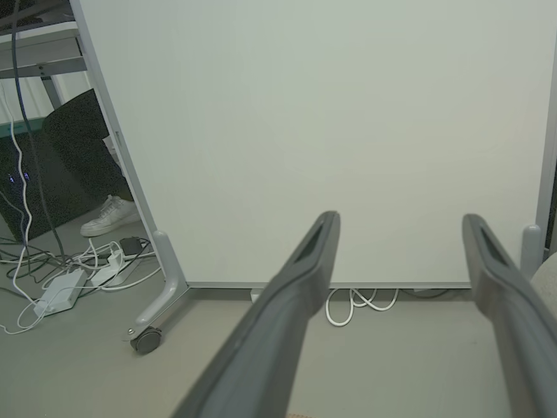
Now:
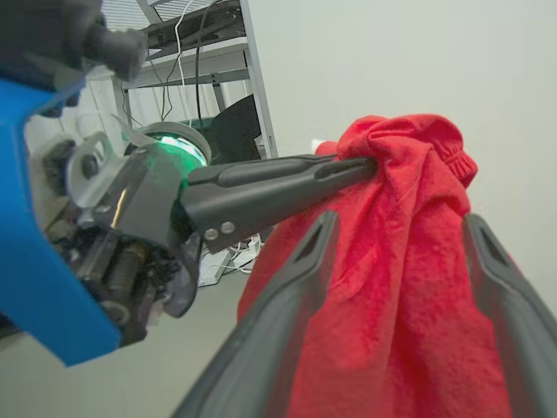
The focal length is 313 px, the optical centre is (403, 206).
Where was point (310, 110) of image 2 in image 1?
[161, 101]
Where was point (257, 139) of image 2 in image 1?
[106, 140]
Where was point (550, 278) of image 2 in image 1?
[414, 240]
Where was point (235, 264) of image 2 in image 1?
[94, 283]
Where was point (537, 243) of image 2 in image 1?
[399, 211]
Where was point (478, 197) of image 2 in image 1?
[344, 176]
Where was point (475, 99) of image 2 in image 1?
[328, 86]
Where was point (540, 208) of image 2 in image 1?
[397, 181]
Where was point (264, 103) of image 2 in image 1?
[105, 95]
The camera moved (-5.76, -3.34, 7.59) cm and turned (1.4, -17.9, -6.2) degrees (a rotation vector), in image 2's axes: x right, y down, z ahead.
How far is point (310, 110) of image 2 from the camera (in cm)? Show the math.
Match in image 1: (161, 101)
Lens distortion: too large to triangulate
Estimated depth ~ 73.8 cm
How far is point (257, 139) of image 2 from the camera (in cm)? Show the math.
Match in image 1: (106, 140)
Lens distortion: too large to triangulate
Estimated depth ~ 163.9 cm
